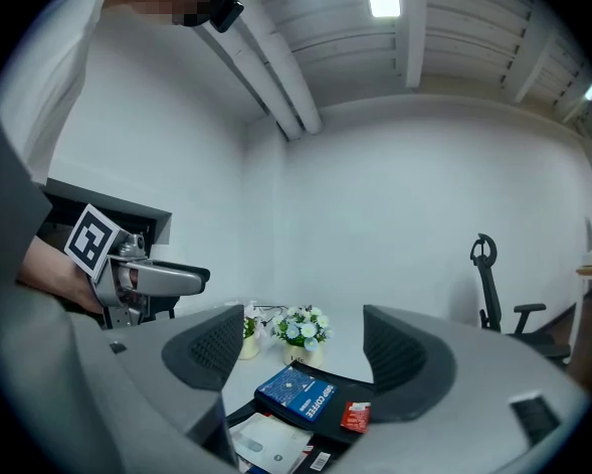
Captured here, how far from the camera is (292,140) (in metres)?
1.486

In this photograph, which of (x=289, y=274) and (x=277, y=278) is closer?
(x=277, y=278)

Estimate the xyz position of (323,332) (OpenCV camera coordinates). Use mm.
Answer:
(76, 275, 391)

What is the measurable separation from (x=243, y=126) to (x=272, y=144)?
543 mm

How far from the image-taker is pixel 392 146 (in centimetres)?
104.7

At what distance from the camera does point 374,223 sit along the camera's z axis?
1.078 m

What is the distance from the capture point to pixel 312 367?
0.291 metres

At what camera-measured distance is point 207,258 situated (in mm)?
1012

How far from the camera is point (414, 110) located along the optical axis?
3.114 ft

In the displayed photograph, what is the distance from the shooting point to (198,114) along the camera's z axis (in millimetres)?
913

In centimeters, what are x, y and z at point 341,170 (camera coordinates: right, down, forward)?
(39.6, -58.4, 123.1)

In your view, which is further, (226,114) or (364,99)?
(226,114)

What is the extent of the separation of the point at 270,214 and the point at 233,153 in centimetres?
75.9

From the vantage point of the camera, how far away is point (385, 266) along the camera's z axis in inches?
39.81

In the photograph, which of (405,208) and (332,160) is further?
(332,160)

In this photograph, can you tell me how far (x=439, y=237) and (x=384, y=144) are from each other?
2.924ft

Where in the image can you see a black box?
(355, 386)

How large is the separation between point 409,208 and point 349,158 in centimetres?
66.7
